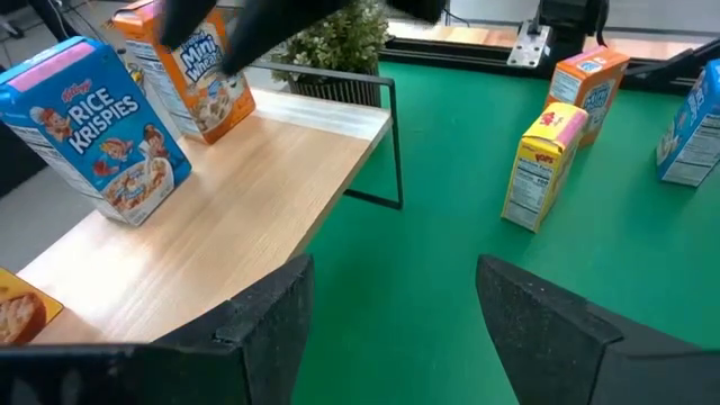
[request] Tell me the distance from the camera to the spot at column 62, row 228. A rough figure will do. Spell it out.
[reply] one thousand six hundred ninety-five millimetres
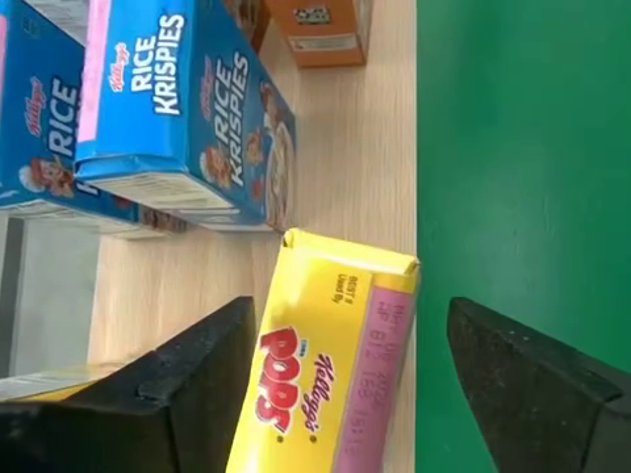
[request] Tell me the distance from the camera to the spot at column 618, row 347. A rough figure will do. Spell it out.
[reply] three hundred twenty-five millimetres
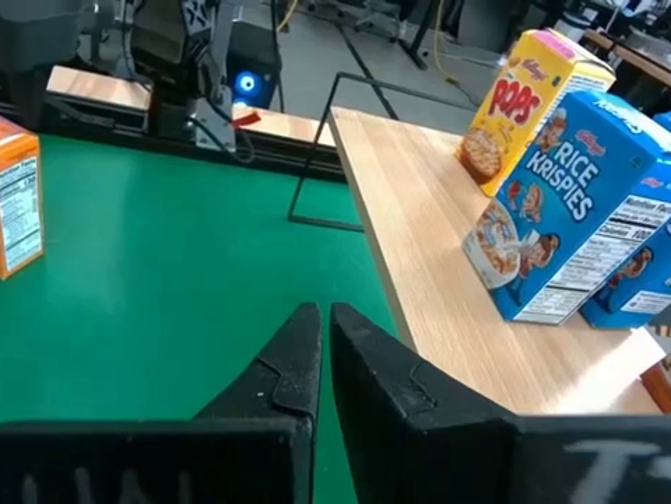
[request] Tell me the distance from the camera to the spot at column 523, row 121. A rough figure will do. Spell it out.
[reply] three hundred seventy-nine millimetres
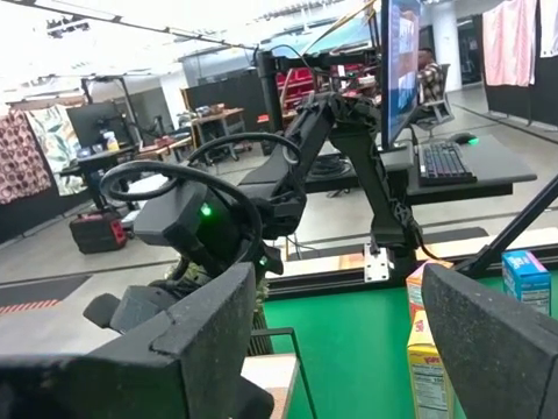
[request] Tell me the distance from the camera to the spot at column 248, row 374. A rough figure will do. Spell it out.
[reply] four hundred seven millimetres
